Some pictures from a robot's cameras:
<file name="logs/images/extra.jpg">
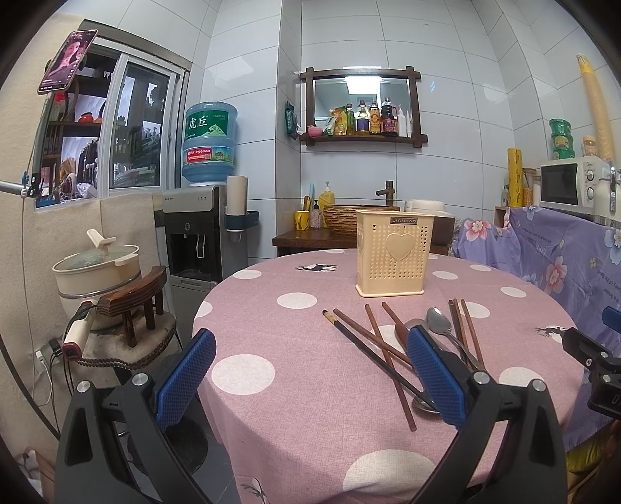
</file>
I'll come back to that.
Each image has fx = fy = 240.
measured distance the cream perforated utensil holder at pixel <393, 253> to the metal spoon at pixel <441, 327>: 16.1 cm.
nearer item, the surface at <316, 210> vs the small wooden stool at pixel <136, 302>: The small wooden stool at pixel <136, 302>.
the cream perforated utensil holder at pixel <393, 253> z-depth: 40.5 cm.
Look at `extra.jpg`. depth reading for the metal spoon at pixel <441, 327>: 29.2 cm.
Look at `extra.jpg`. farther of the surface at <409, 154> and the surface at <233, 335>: The surface at <409, 154>.
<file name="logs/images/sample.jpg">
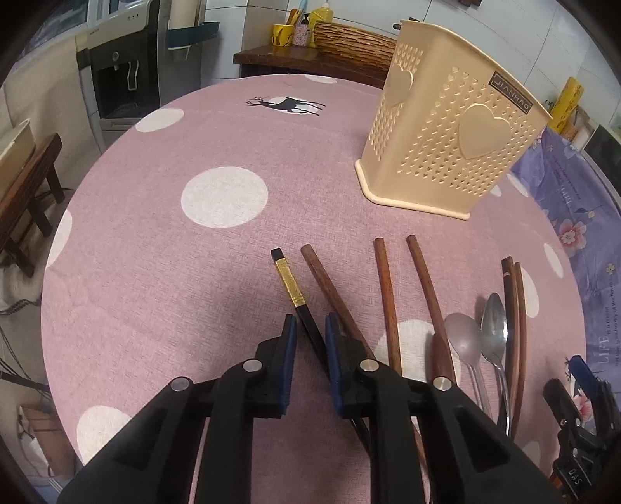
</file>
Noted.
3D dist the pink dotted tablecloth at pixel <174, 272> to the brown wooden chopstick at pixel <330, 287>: 9.7 cm.
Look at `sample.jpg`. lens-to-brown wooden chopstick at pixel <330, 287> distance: 14.1 cm.
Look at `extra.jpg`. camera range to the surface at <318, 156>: 138.2 cm.
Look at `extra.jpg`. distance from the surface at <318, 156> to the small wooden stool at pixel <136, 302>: 130.0 cm.
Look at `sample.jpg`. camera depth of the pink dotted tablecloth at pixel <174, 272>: 13.1 cm.
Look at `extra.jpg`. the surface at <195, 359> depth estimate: 8.3 cm.
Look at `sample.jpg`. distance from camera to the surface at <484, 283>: 17.5 cm.
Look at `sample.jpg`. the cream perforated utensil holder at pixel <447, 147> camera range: 14.3 cm.
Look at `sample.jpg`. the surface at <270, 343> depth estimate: 9.5 cm.
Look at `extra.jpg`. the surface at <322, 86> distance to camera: 126.1 cm.
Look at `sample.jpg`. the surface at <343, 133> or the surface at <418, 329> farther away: The surface at <343, 133>.
